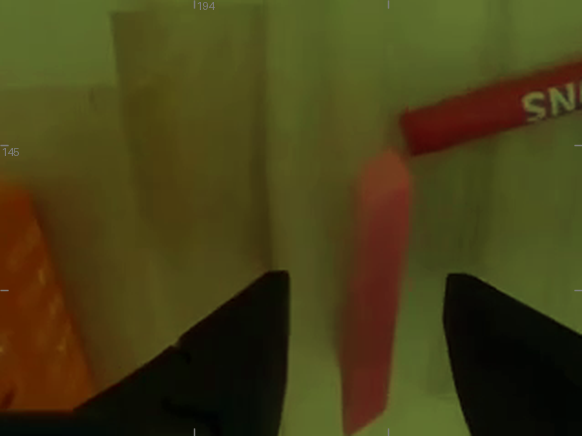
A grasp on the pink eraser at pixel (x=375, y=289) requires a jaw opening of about 1.0 cm.
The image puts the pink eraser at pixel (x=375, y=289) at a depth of 11.5 cm.
